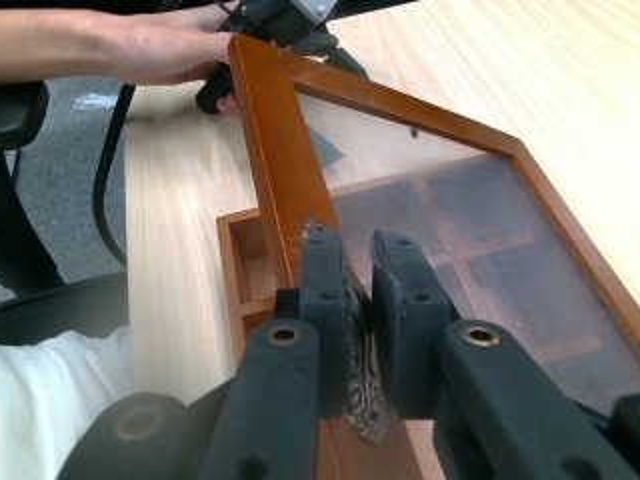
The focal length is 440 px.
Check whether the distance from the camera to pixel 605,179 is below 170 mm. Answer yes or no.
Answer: No.
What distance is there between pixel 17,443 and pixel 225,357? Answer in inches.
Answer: That's roughly 5.9 in.
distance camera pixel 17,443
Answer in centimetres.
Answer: Its depth is about 28.2 cm.
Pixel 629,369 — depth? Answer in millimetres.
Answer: It's roughly 214 mm from the lens.
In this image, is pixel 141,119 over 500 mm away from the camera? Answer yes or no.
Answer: No.
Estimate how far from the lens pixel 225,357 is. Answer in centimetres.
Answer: Somewhere near 27.7 cm.
